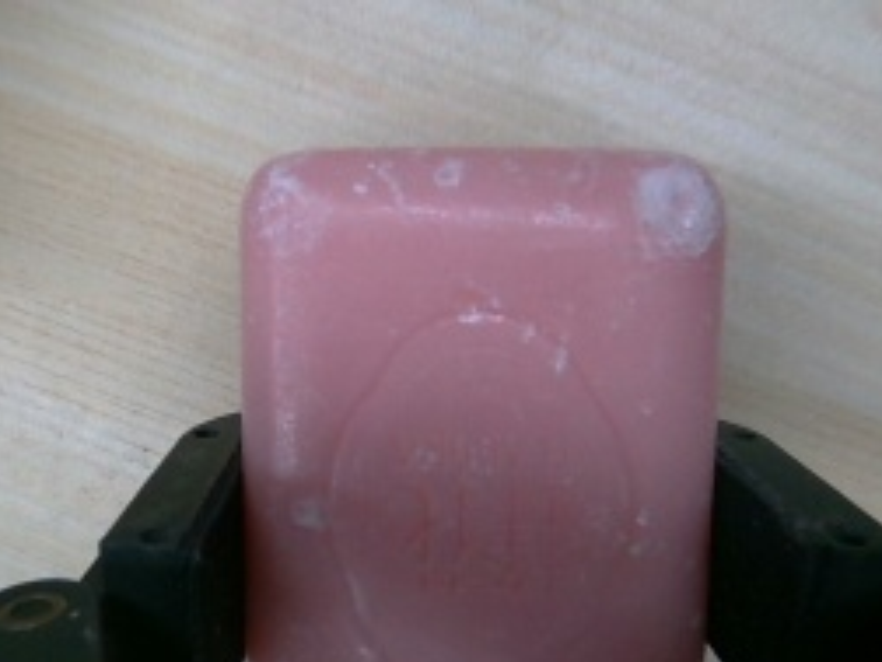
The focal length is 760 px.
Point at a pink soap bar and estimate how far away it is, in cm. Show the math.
Pixel: (481, 288)
Edge pixels: (246, 488), (708, 488)
Span in the image = 708 - 246 = 462 px
Real span ≈ 4.9 cm
Distance = focal length · real span / span in the image = 760 · 4.9 / 462 = 8.1 cm
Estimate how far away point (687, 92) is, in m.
0.114
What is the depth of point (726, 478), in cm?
8.3
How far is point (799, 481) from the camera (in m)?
0.079
